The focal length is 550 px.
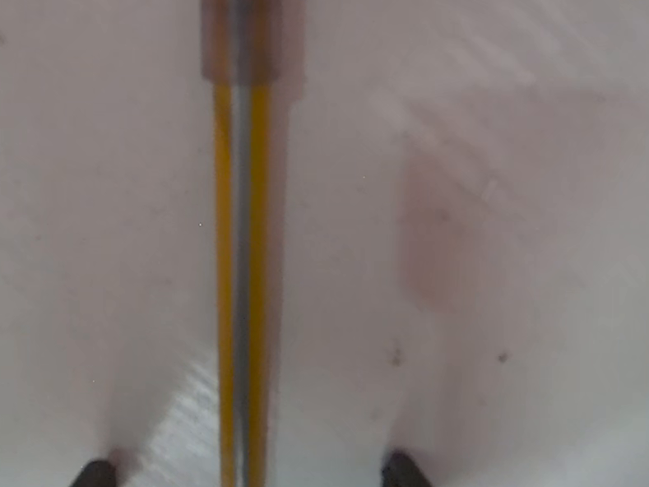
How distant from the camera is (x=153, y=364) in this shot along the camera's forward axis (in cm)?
9.2

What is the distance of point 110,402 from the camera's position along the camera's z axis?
95 millimetres

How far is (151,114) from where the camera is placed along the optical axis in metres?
0.074

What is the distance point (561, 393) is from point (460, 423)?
0.016 m

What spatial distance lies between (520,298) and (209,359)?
0.050 meters

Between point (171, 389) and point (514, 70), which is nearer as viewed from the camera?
point (514, 70)

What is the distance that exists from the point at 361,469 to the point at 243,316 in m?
0.035

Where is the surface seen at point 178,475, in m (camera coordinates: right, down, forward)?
(-0.027, 0.039, 0.103)

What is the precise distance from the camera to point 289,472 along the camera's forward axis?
103 millimetres

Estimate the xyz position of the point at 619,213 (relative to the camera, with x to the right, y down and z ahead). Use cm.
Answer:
(4.1, -0.5, 8.4)

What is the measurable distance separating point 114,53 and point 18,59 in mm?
13

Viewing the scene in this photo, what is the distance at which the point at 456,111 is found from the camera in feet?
0.250

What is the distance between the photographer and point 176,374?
0.093 metres

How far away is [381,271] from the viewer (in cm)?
8.7

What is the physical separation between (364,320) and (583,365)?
35mm

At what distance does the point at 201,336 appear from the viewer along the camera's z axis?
9.0 cm

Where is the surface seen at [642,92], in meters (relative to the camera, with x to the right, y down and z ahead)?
(0.041, -0.019, 0.076)

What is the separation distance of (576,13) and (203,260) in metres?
0.060

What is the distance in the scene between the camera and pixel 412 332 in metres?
0.092
